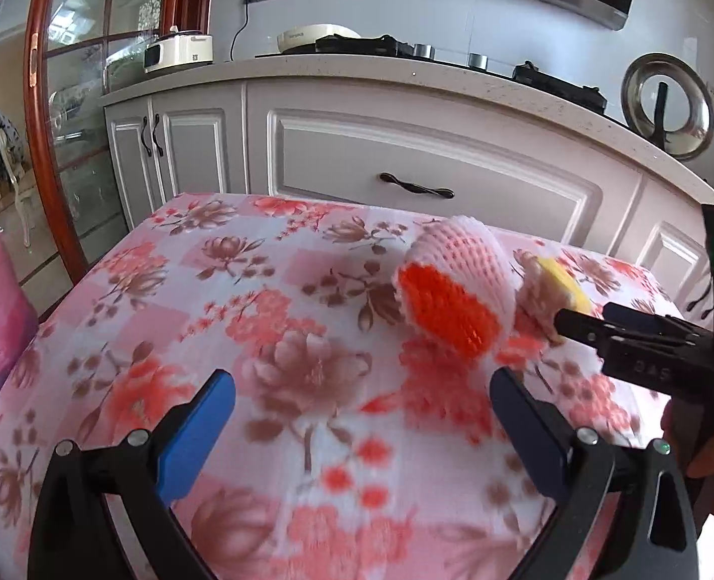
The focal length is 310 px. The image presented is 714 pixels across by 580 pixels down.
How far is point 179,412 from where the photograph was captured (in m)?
0.083

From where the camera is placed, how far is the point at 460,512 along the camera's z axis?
0.127m

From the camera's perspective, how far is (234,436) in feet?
0.504

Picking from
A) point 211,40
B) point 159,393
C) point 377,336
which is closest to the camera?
point 159,393

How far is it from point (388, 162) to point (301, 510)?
1.615 feet

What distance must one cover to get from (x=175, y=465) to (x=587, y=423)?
0.802 feet

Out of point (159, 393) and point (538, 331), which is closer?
point (159, 393)

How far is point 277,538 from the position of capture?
4.42 inches

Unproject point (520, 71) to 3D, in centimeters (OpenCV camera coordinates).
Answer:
(32.6, -43.8, 44.1)

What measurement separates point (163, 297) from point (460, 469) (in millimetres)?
260

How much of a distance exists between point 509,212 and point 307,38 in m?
0.673

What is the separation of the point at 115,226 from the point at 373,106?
4.345 ft

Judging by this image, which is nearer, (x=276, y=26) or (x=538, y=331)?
(x=538, y=331)

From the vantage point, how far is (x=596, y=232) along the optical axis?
0.393 metres

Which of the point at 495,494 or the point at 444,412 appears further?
the point at 444,412

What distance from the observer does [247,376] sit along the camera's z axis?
186 mm

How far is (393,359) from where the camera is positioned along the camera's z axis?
0.207 meters

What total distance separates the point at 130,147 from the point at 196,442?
3.516 feet

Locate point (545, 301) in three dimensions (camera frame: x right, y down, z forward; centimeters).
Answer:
(15.6, 1.0, 22.4)

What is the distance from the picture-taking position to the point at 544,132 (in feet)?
1.138

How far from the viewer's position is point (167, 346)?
19.5 centimetres

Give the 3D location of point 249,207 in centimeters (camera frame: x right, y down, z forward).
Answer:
(-13.7, -10.4, 36.8)

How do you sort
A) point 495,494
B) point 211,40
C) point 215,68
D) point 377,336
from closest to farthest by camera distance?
1. point 495,494
2. point 377,336
3. point 215,68
4. point 211,40
